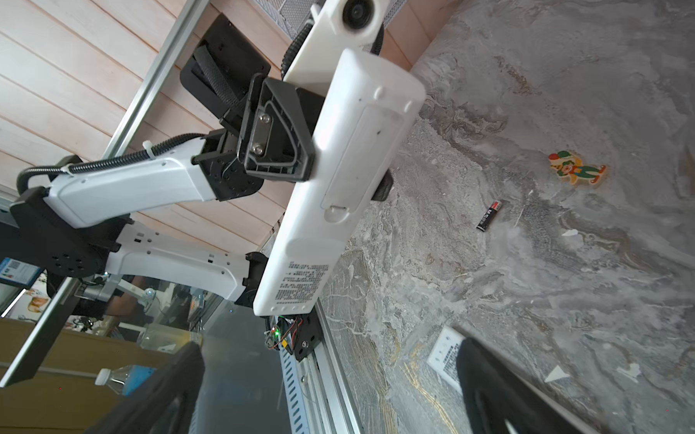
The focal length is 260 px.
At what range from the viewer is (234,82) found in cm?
22.5

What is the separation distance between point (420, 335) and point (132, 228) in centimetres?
43.2

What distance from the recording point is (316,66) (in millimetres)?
186

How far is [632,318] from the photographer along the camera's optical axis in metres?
0.241

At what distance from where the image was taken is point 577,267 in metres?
0.277

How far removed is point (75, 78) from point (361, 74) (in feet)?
2.218

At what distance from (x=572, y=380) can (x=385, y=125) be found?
276 mm

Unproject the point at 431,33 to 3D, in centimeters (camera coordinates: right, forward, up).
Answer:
(21.5, 68.2, 45.2)

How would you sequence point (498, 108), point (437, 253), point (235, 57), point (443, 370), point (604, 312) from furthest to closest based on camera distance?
point (498, 108), point (437, 253), point (443, 370), point (604, 312), point (235, 57)

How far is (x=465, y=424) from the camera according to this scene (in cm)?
28.4

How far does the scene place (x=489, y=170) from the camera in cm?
38.5

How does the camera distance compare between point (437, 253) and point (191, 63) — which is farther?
point (437, 253)

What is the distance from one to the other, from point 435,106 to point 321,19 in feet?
1.337

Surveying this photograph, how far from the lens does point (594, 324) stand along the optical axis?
0.254 meters

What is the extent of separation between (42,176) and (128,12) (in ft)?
1.187

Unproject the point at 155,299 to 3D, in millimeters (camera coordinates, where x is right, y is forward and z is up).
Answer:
(-913, 1173, -365)

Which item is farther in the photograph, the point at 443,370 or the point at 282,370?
the point at 282,370

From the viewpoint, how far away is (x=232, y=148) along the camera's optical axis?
0.266 meters

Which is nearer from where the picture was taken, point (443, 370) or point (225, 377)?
point (443, 370)

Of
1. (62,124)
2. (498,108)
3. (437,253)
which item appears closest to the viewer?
(437,253)

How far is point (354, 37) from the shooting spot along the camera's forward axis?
17.9 centimetres

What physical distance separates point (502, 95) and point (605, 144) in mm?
163

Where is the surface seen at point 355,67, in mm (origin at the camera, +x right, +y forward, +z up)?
(3, 116, 64)
